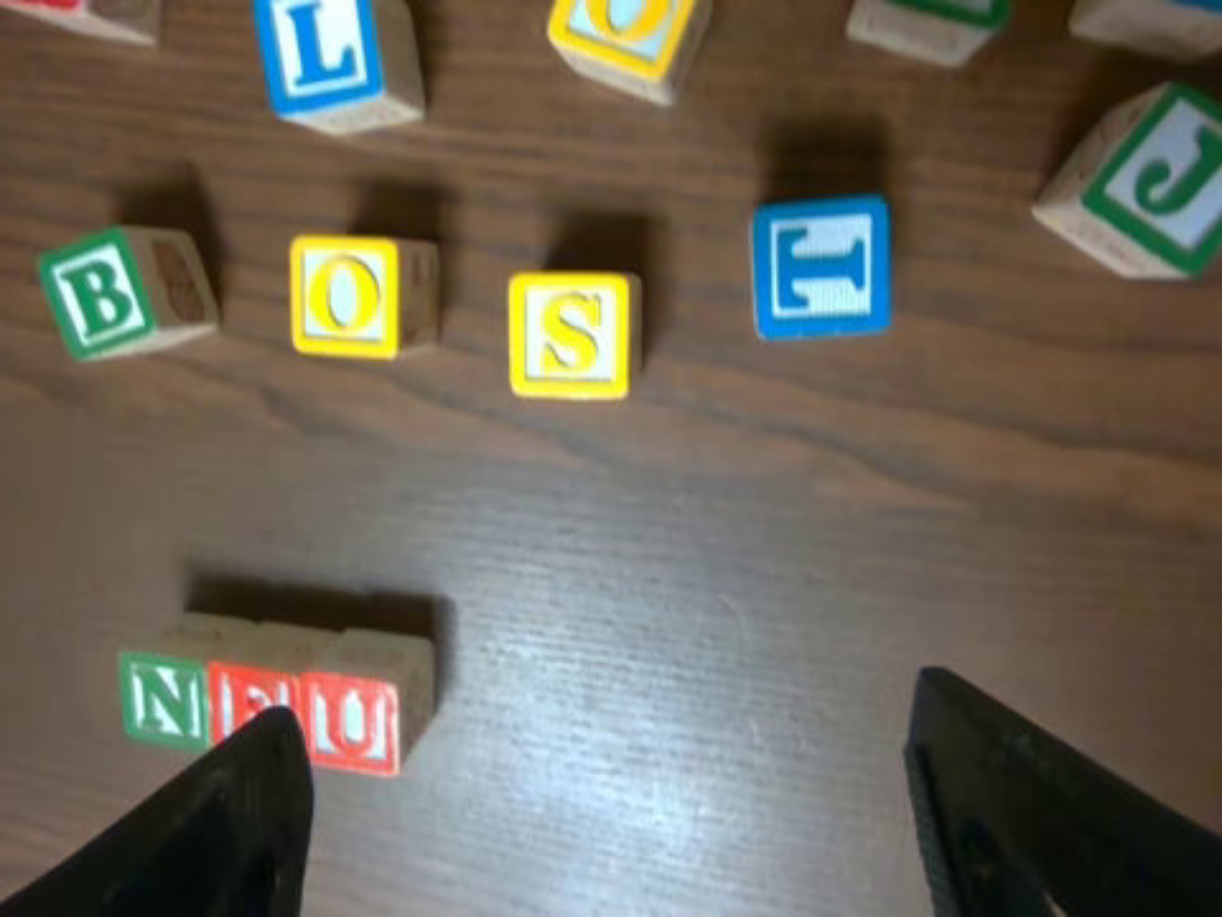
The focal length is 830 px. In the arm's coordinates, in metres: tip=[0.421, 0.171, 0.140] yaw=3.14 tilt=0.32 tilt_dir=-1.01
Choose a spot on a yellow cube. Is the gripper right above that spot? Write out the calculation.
Yellow cube: at (576, 309)
Spot straight below the gripper: (676, 497)
Gap right in the image ≈ -0.023 m
Gap up in the image ≈ 0.053 m
Image right, in the arm's axes = (cos(yaw), sin(yaw)) = (cos(3.14), sin(3.14)) = (-1.000, 0.002)
Image up, in the arm's axes = (-sin(yaw), cos(yaw)) = (-0.002, -1.000)
Move = gap right × image right + gap up × image up = -0.023 × (-1.000, 0.002) + 0.053 × (-0.002, -1.000) = (0.023, -0.053) m
New position = tip + move = (0.421, 0.171) + (0.023, -0.053) = (0.444, 0.118) m
Length of the move = √(0.023² + (-0.053)²) = 0.058 m
Lined up (within 0.02 m)? 0.058 ≥ 0.02, so no
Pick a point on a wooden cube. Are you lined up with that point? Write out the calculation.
Wooden cube: at (627, 42)
Spot straight below the gripper: (676, 497)
Gap right in the image ≈ -0.010 m
Gap up in the image ≈ 0.113 m
Image right, in the arm's axes = (cos(yaw), sin(yaw)) = (cos(3.14), sin(3.14)) = (-1.000, 0.002)
Image up, in the arm's axes = (-sin(yaw), cos(yaw)) = (-0.002, -1.000)
Move = gap right × image right + gap up × image up = -0.010 × (-1.000, 0.002) + 0.113 × (-0.002, -1.000) = (0.010, -0.113) m
New position = tip + move = (0.421, 0.171) + (0.010, -0.113) = (0.431, 0.058) m
Length of the move = √(0.010² + (-0.113)²) = 0.113 m
Lined up (within 0.02 m)? 0.113 ≥ 0.02, so no
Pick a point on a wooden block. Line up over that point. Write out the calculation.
Wooden block: at (362, 278)
Spot straight below the gripper: (676, 497)
Gap right in the image ≈ -0.078 m
Gap up in the image ≈ 0.061 m
Image right, in the arm's axes = (cos(yaw), sin(yaw)) = (cos(3.14), sin(3.14)) = (-1.000, 0.002)
Image up, in the arm's axes = (-sin(yaw), cos(yaw)) = (-0.002, -1.000)
Move = gap right × image right + gap up × image up = -0.078 × (-1.000, 0.002) + 0.061 × (-0.002, -1.000) = (0.078, -0.061) m
New position = tip + move = (0.421, 0.171) + (0.078, -0.061) = (0.499, 0.110) m
Length of the move = √(0.078² + (-0.061)²) = 0.099 m
Lined up before moving (within 0.02 m)? 0.099 ≥ 0.02, so no
